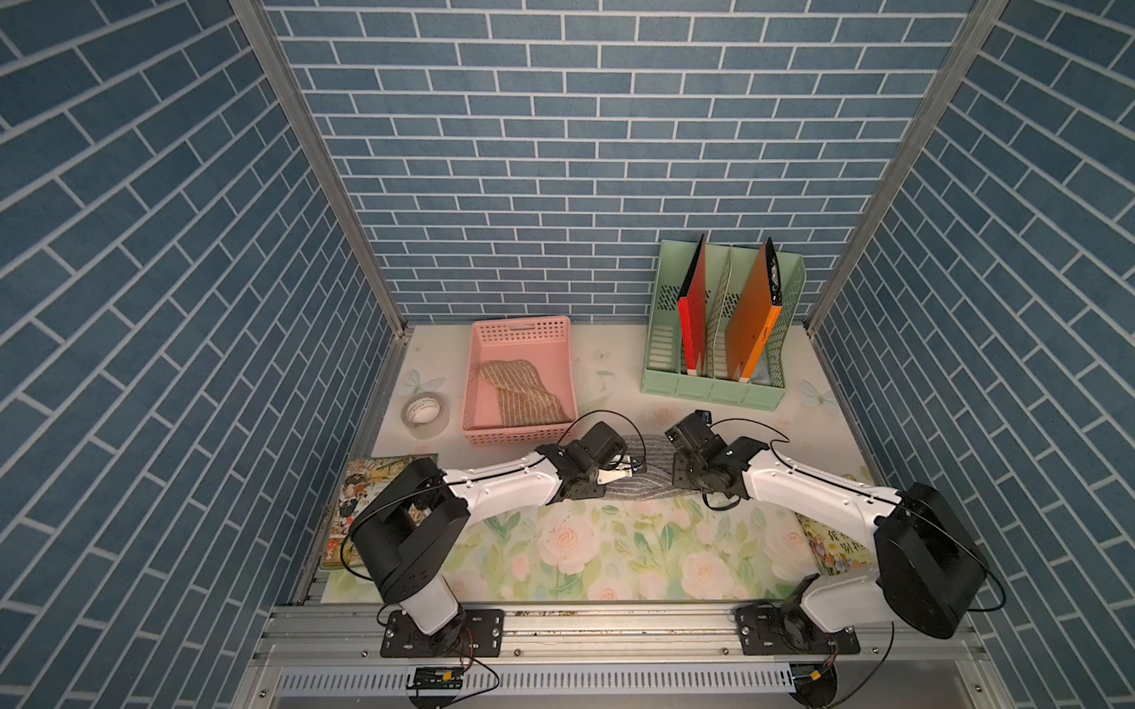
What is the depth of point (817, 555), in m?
0.83
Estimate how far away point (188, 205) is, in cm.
60.9
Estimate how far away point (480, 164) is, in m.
0.92
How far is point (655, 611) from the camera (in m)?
0.79
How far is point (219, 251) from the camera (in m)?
0.66
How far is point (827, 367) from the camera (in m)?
1.21
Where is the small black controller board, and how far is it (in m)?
(422, 676), 0.726 m
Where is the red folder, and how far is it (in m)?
(694, 305), 0.889 m
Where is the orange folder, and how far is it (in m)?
(755, 316), 0.848 m
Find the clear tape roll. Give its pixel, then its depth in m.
(425, 413), 1.037 m
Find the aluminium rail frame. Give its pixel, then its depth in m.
(560, 656), 0.745 m
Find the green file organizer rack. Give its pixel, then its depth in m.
(664, 373), 1.028 m
